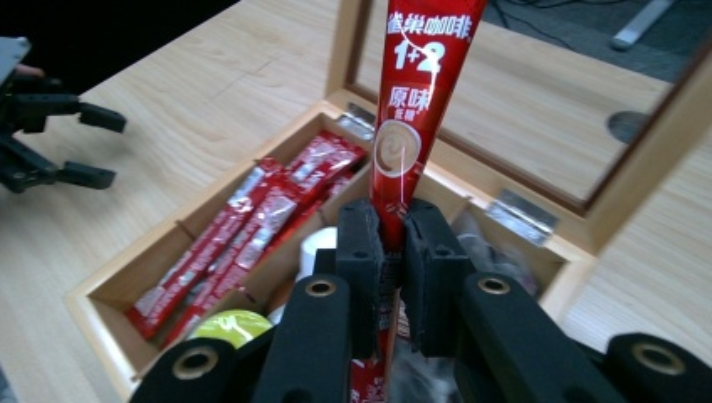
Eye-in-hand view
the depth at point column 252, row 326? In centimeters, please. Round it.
Approx. 21 centimeters
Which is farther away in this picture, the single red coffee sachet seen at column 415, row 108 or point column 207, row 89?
Point column 207, row 89
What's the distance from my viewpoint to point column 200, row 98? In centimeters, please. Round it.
Approx. 44 centimeters
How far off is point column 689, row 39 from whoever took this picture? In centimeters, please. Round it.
Approx. 139 centimeters
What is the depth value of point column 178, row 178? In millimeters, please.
Approx. 368 millimeters
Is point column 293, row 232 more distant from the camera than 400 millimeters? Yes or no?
No
